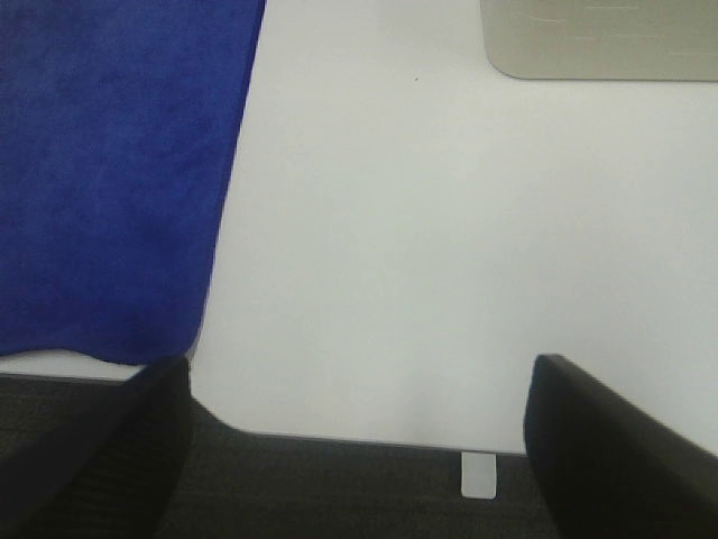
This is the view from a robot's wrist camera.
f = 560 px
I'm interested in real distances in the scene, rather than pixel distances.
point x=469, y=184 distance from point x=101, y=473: 363 mm.
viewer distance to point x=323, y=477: 1062 mm.
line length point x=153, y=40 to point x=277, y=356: 294 mm.
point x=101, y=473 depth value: 81 mm.
